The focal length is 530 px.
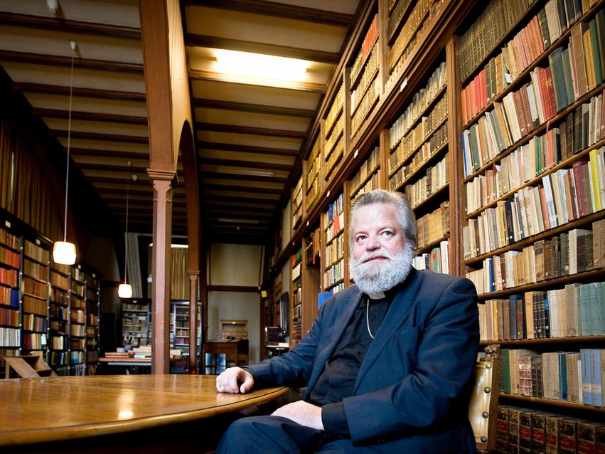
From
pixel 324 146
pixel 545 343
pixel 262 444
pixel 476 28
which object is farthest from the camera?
pixel 324 146

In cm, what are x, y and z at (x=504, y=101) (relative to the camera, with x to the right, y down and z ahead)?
(108, -67, 289)

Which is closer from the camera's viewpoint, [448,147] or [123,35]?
[448,147]

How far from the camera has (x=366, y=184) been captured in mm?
5630

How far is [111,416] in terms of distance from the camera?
109 centimetres

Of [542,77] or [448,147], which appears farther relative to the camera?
[448,147]

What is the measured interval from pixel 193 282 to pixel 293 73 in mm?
5957

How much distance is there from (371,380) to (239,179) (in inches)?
392

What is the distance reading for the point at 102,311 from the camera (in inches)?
601

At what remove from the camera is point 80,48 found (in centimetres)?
661

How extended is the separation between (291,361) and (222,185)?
32.5ft

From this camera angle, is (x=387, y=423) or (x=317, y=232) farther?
(x=317, y=232)

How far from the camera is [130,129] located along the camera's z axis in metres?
9.04

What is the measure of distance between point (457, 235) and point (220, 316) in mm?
14797

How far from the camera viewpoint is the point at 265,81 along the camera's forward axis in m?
7.18

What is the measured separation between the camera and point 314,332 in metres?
2.14

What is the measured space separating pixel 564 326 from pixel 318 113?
20.4 feet

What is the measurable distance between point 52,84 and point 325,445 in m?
7.54

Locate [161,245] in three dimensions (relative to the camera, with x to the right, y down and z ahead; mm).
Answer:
(-1451, 194, 5418)

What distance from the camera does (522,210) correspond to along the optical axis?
270cm

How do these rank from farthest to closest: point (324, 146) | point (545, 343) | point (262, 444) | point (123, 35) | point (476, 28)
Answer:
point (324, 146), point (123, 35), point (476, 28), point (545, 343), point (262, 444)

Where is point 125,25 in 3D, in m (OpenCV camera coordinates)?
(-2.06, -2.33, 6.09)

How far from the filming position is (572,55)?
2.33 meters
